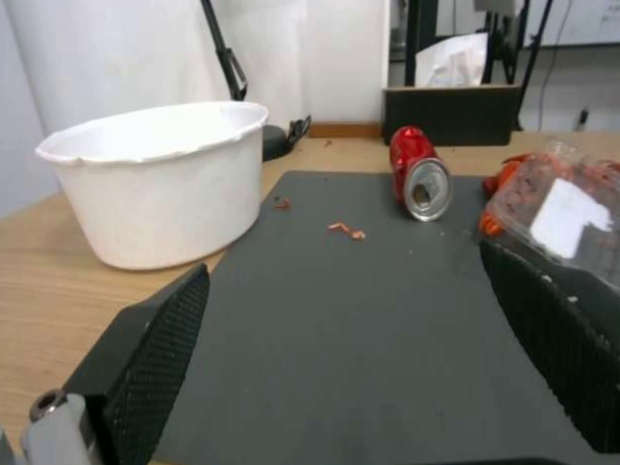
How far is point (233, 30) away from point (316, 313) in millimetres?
617

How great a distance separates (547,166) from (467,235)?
0.357 feet

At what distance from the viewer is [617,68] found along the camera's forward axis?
86.15 inches

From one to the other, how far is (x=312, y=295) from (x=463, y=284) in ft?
0.428

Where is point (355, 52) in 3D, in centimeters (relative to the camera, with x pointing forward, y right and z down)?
(64.3, 9.0, -26.6)

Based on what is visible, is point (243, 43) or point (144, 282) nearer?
point (144, 282)

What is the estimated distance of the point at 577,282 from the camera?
0.083m

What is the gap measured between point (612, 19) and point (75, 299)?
2871 millimetres

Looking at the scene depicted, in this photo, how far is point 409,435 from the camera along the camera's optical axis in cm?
18.0

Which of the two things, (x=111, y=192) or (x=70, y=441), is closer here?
(x=70, y=441)

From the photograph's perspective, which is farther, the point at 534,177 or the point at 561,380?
the point at 534,177

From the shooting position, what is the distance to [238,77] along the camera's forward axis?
61.4 cm

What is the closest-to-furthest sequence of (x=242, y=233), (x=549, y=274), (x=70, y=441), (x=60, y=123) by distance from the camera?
(x=70, y=441)
(x=549, y=274)
(x=242, y=233)
(x=60, y=123)

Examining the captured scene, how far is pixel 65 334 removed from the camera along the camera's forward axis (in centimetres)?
26.8

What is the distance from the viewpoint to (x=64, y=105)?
86.4 centimetres

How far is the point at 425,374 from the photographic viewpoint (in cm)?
21.1

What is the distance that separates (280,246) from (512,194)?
0.229 m

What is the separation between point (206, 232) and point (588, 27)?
105.68 inches

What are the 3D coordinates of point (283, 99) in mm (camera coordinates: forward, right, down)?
(739, -59, -224)

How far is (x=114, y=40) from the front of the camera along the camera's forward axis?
776mm

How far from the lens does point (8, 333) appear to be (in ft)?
0.900

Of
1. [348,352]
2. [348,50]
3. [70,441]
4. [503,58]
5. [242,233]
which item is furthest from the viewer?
[503,58]

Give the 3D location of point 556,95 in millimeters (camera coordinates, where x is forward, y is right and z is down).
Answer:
(2324, 1791, -744)
